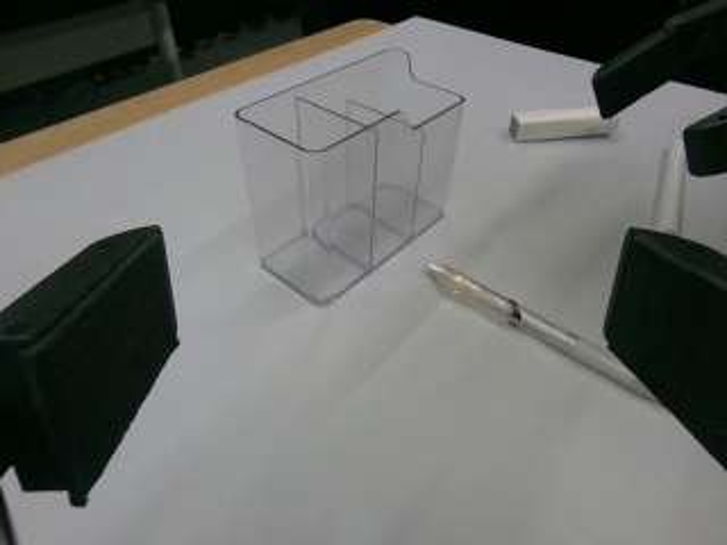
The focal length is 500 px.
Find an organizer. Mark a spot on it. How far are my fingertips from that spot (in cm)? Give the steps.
Where the fingertips would meet: at (398, 281), depth ~ 11.2 cm
Organizer: at (348, 139), depth ~ 22.9 cm
Forward = object depth - fingertip depth = 22.9 - 11.2 = 11.7 cm
Right of the fingertips ~ -1.2 cm
Down from the fingertips ~ -6.4 cm
Distance = sqrt(forward**2 + right**2 + down**2) = sqrt(11.7**2 + (-1.2)**2 + (-6.4)**2) = 13.4 cm
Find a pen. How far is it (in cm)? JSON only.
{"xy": [496, 307], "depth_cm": 28.2}
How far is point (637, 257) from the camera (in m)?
0.078
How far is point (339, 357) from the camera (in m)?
0.264
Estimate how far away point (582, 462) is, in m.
0.221
